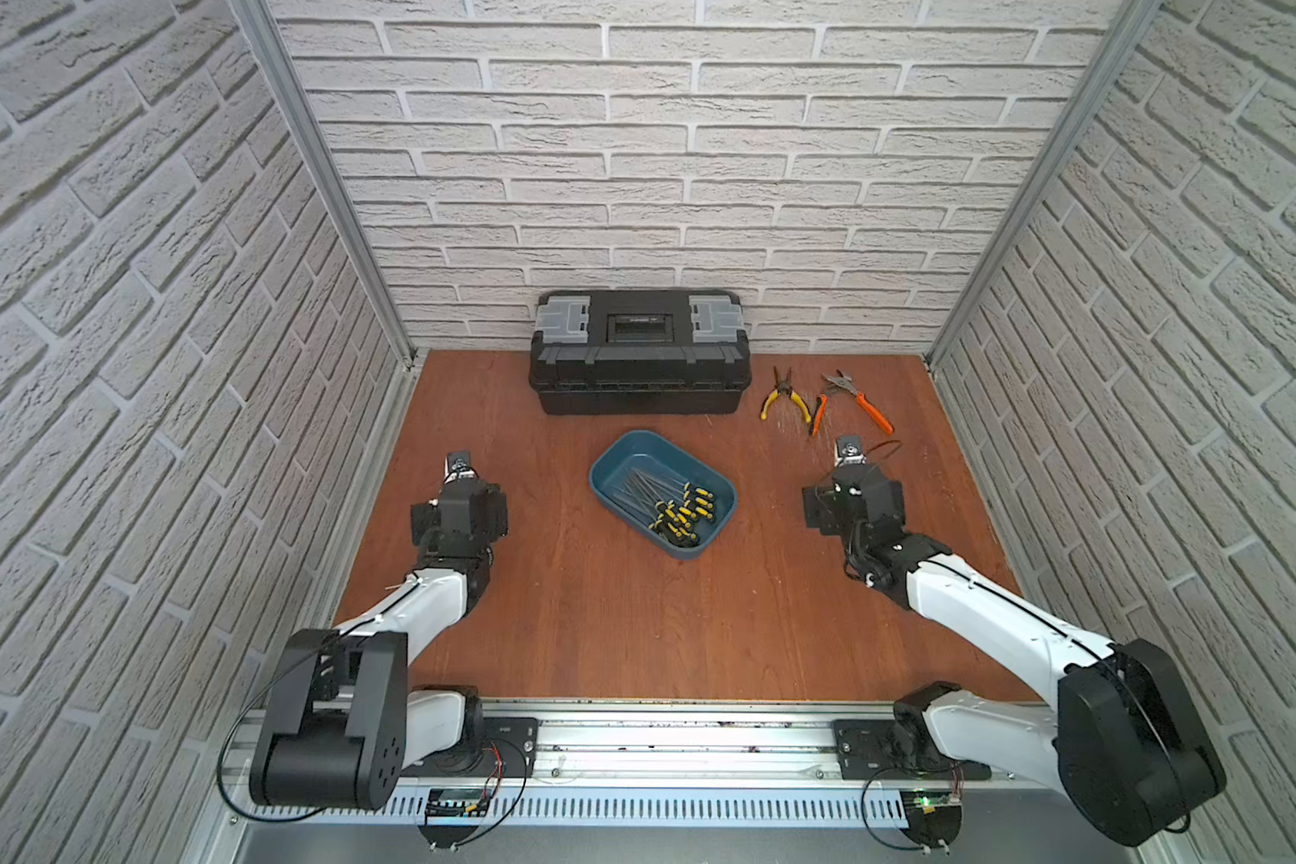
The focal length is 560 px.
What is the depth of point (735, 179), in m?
0.965
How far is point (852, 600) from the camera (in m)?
0.892
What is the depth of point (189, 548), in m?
0.671
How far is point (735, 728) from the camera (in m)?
0.788
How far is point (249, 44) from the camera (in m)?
0.770
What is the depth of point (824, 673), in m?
0.822
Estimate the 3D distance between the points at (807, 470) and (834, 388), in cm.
22.0
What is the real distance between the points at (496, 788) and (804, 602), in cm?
51.3
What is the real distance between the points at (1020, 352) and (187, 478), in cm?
128.6
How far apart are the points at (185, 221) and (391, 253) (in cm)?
43.3
